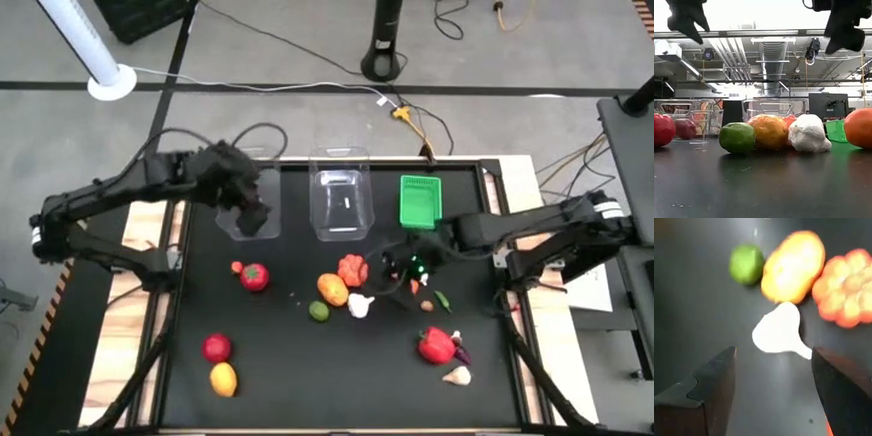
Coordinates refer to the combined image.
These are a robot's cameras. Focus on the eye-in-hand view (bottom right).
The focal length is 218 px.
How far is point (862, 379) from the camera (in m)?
0.071
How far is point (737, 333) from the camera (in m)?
0.302
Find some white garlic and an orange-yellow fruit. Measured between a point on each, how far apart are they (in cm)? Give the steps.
White garlic: at (779, 329), depth ≈ 24.7 cm
Orange-yellow fruit: at (793, 264), depth ≈ 23.6 cm
Gap in the image plane ≈ 7.3 cm
Depth gap = 24.7 − 23.6 = 1.1 cm
Total distance = √(gap in the image plane² + depth gap²) = √(7.3² + 1.1²) = 7.4 cm
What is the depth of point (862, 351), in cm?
25.3
